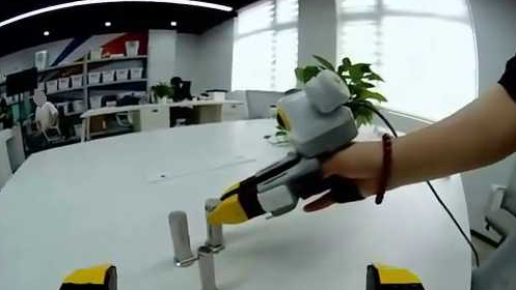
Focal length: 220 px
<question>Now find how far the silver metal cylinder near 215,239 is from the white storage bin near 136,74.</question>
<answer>About 213.0 inches</answer>
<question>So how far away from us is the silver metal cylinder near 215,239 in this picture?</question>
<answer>About 10.2 inches</answer>
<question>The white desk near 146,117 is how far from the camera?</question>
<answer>About 107.0 inches</answer>
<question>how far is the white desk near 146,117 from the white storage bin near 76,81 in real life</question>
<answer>About 115.4 inches</answer>
